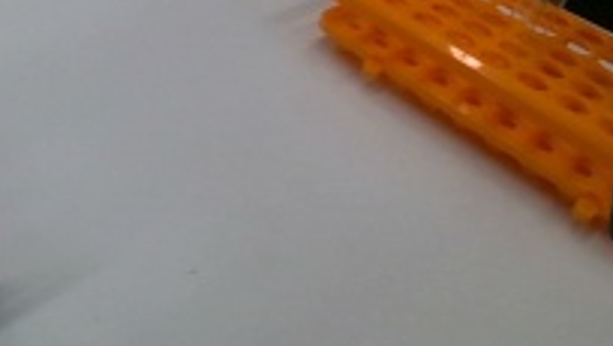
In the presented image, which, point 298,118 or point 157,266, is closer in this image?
point 157,266

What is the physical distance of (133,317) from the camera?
0.249 meters

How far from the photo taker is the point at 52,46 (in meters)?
0.350

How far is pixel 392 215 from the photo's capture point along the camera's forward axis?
330 millimetres

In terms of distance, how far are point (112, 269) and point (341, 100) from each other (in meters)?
0.180

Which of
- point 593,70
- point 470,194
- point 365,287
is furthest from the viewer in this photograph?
point 593,70

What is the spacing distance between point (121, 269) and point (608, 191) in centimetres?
24.3

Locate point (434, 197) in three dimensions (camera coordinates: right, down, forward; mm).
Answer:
(64, 11, 349)

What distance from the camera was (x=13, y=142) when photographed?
0.956 feet

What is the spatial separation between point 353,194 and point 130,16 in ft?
0.595

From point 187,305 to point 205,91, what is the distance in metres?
0.139

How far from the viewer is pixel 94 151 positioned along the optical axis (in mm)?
302

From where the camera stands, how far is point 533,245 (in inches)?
13.46

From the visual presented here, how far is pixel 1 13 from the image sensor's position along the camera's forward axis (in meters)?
0.360

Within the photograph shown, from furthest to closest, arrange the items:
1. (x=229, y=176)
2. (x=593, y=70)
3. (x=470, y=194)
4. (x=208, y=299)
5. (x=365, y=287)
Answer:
1. (x=593, y=70)
2. (x=470, y=194)
3. (x=229, y=176)
4. (x=365, y=287)
5. (x=208, y=299)

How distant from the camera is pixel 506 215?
35.4cm

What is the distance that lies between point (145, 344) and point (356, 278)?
3.83 inches

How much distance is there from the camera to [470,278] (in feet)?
1.032

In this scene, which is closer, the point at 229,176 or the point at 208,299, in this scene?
the point at 208,299

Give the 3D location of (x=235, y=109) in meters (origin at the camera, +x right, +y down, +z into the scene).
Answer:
(-0.039, -0.035, 0.356)

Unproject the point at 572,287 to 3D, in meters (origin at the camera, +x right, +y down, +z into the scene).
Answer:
(0.122, 0.052, 0.329)

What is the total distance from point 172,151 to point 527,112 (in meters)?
0.183

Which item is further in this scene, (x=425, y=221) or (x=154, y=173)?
(x=425, y=221)
